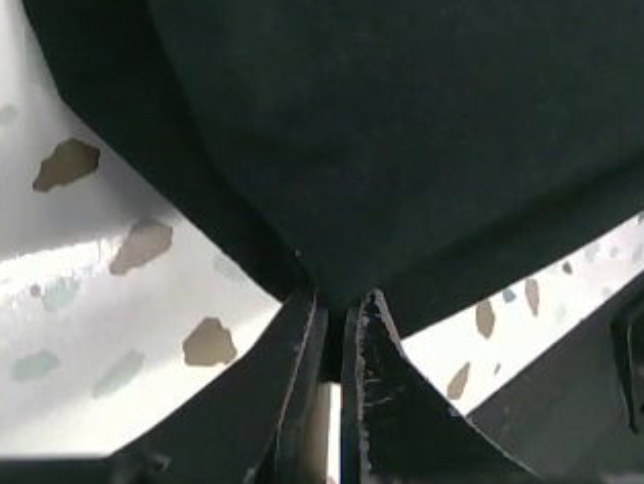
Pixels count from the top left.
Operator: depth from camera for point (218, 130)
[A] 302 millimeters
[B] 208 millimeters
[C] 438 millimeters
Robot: [B]
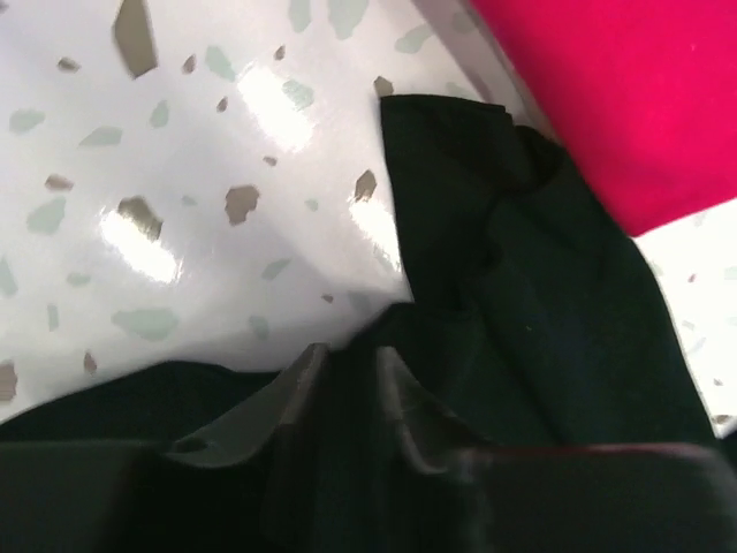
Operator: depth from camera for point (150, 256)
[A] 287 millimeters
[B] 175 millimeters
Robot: [B]
